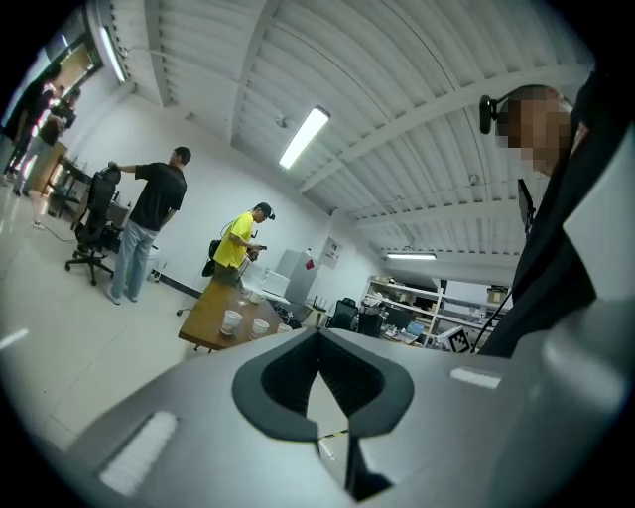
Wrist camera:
Need the closer of the spot at column 284, row 222 and the cups at column 231, row 319 to the camera. Tell me briefly.
The closer one is the cups at column 231, row 319.
How far from the camera would you say the spot at column 277, row 268 is? Round it. Tell me briefly.
Around 2.7 metres.
What's the camera's distance to the spot at column 214, row 222? Round it. Tell me briefly.
Approximately 2.2 metres.
delta depth the spot at column 289, row 194 vs the spot at column 416, row 376? Round it. Tell me briefly.
Something like 2.8 metres.
Depth order question: does the spot at column 393, row 120 come after the spot at column 286, row 317 going away from the camera? Yes or no?
No.
